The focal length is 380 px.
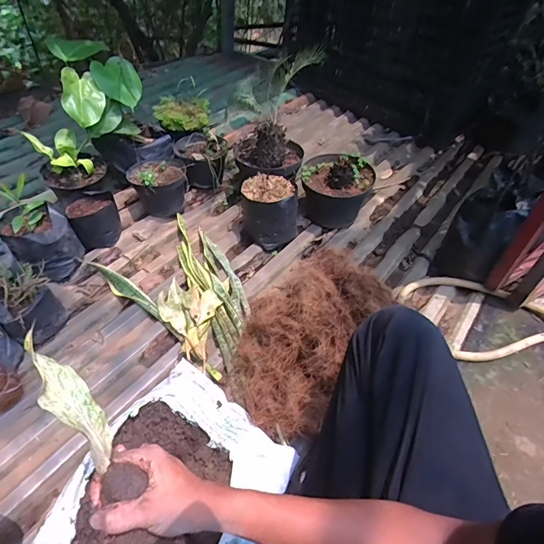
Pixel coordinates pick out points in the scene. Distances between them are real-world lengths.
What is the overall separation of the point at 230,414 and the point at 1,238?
0.658 metres

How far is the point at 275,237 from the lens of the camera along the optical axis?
1050 millimetres

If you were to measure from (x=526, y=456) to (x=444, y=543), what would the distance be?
503 millimetres

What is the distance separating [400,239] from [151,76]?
4.965 feet

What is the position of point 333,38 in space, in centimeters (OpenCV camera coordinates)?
(26.6, -101.0, 166.2)

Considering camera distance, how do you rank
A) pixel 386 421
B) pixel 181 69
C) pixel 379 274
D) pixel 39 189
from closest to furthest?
pixel 386 421 < pixel 379 274 < pixel 39 189 < pixel 181 69

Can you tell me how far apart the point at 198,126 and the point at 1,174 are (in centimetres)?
67.6

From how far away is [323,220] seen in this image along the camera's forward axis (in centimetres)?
112.4

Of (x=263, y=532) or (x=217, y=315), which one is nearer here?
(x=263, y=532)

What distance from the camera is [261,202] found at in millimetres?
1004

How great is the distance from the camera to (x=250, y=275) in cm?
102.8

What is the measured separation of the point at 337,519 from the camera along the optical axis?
37.8 centimetres

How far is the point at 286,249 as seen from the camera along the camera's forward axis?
107.2 cm

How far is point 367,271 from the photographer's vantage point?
3.072 ft

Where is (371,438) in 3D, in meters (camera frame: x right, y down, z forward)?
(0.122, 0.204, 0.472)

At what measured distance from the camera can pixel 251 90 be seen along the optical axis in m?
1.134

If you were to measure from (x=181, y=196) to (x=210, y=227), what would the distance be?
15.0cm

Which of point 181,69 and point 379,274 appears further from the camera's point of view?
point 181,69

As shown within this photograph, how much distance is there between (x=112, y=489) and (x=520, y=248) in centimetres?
91.1

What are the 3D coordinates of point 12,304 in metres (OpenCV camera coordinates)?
(-0.545, 0.068, 0.804)

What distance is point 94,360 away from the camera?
2.739 feet

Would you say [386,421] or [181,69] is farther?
[181,69]

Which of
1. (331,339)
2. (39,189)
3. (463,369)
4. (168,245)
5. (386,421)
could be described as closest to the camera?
(386,421)
